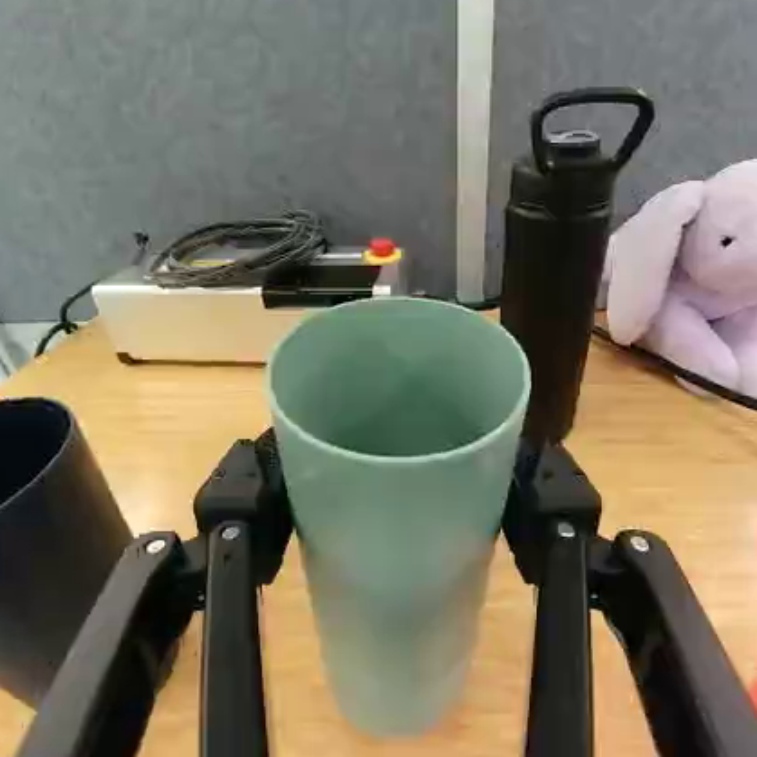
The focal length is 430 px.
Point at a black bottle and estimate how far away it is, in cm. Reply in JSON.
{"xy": [562, 186], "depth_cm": 25.7}
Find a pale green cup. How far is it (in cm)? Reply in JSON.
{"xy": [398, 396], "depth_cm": 16.2}
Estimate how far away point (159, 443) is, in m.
0.391
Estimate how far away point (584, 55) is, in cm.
49.1
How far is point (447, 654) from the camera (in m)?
0.146
